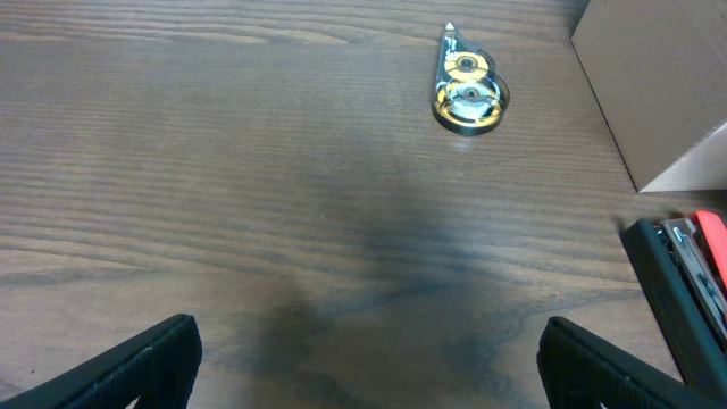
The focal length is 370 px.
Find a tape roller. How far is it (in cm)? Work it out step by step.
Pixel: (470, 98)
Opposite edges: (436, 75), (507, 86)
Span in pixels = √((507 - 436)² + (86 - 75)²) = 72 px
Physical span ≈ 4.6 cm
Distance from the camera = focal length × physical span / span in pixels = 370 × 4.6 / 72 = 23.6 cm
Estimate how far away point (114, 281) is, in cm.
18.8
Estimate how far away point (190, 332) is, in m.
0.092
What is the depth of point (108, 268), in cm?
19.2
